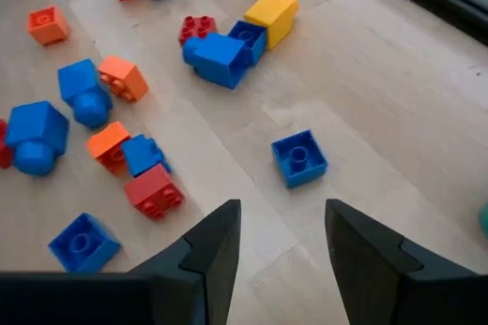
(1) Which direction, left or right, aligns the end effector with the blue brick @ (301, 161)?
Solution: right
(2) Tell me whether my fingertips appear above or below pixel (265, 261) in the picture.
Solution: Above
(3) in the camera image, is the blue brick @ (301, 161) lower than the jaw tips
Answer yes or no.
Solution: No
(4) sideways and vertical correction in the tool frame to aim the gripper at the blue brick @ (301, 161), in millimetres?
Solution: right 24 and down 24
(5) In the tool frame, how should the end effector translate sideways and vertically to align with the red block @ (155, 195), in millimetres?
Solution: left 80 and down 44
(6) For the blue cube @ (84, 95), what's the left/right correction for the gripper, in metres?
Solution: left 0.158
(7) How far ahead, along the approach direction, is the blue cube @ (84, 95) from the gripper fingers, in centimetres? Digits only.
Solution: 17.0
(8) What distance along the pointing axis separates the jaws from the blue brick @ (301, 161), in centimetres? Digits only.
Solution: 10.9
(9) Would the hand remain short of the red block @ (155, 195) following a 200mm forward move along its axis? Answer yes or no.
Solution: No
